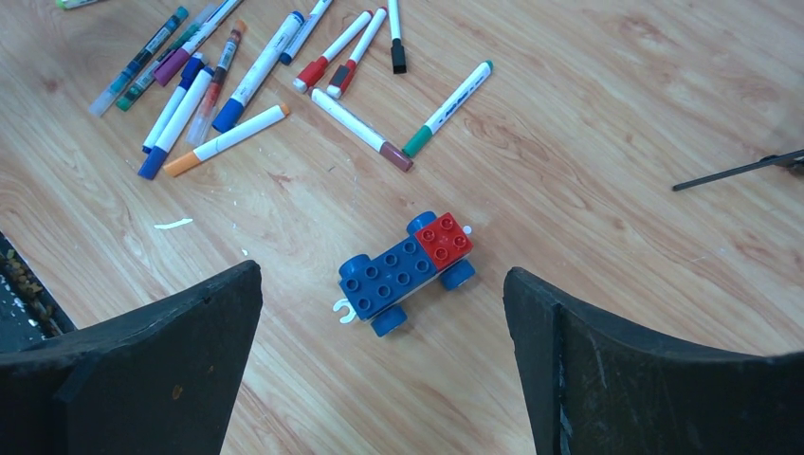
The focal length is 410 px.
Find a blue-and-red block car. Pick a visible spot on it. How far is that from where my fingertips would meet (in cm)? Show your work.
Where the fingertips would meet: pixel (381, 274), depth ≈ 14.9 cm
Blue-and-red block car: pixel (426, 258), depth ≈ 28.8 cm
Ahead = object depth - fingertip depth = 28.8 - 14.9 = 13.9 cm
Right of the fingertips ≈ 2.6 cm
Down from the fingertips ≈ 0.5 cm
Straight-line distance = √(ahead² + right² + down²) = √(13.9² + 2.6² + 0.5²) = 14.1 cm
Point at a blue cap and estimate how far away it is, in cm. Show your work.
Position in the image: (232, 109)
Edges: (218, 131), (237, 102)
Size in pixels = √((237 - 218)² + (131 - 102)²) = 35 px
Physical size ≈ 3.2 cm
Distance = focal length × physical size / size in pixels = 410 × 3.2 / 35 = 37.5 cm
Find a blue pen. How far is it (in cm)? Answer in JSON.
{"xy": [140, 61], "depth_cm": 40.0}
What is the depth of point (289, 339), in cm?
32.1
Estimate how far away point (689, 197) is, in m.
0.344
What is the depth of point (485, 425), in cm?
29.8
